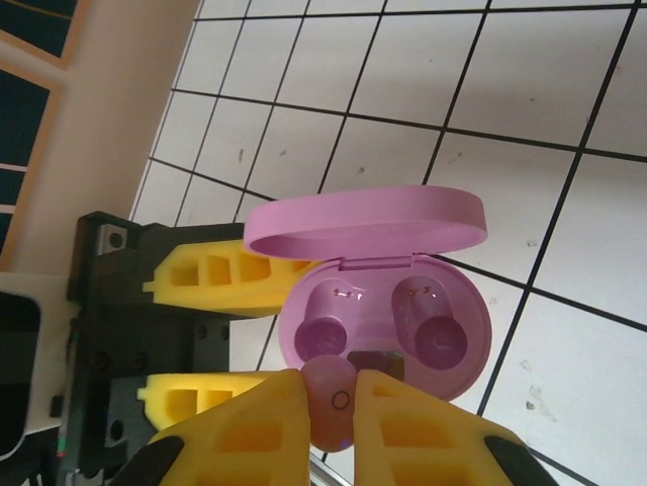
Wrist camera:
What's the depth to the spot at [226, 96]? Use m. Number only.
0.486
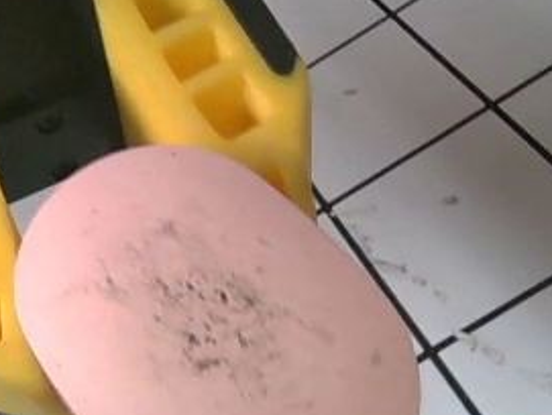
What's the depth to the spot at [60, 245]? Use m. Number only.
0.105
